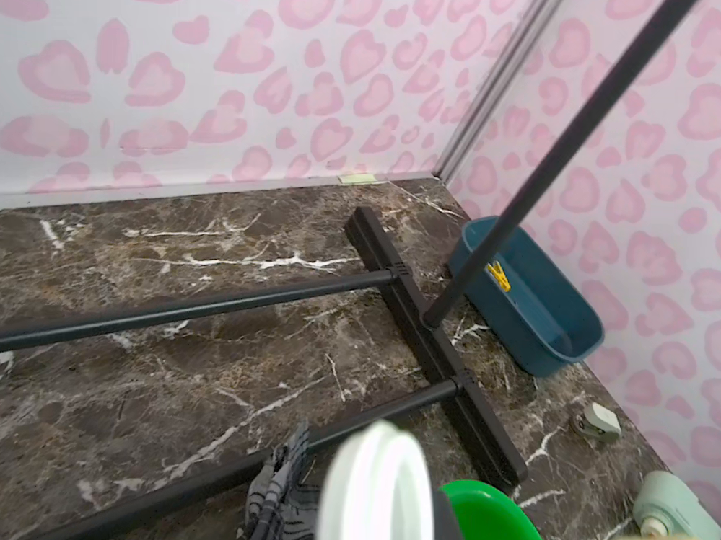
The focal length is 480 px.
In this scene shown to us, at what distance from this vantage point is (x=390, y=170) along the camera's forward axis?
88.4 cm

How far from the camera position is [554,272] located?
0.757 metres

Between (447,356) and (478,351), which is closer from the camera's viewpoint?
(447,356)

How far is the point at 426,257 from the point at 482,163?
283 millimetres

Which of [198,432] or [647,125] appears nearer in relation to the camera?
[198,432]

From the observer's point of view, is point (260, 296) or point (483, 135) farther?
point (483, 135)

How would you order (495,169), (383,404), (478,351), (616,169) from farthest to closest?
(495,169), (616,169), (478,351), (383,404)

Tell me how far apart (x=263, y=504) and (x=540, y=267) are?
1.951 ft

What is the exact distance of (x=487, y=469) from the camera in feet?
1.741

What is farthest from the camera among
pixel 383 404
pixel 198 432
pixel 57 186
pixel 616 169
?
pixel 616 169

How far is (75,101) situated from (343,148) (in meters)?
0.371

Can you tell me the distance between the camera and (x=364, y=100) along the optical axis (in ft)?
2.349

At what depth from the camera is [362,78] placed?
0.682 meters

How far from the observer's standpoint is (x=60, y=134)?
0.527 m

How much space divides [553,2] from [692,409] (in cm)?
62.5

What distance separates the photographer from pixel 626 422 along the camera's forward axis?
0.689 metres

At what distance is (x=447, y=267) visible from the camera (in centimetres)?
74.8

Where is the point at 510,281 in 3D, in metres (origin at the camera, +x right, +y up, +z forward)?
(0.251, -0.017, 0.784)

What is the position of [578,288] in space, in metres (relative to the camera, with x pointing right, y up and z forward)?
(0.376, -0.029, 0.803)

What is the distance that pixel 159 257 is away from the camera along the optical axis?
1.804 ft

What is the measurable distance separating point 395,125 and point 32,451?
2.012 feet

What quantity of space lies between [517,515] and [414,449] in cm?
37.5

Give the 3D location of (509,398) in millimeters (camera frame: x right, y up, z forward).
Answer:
(196, -156, 627)
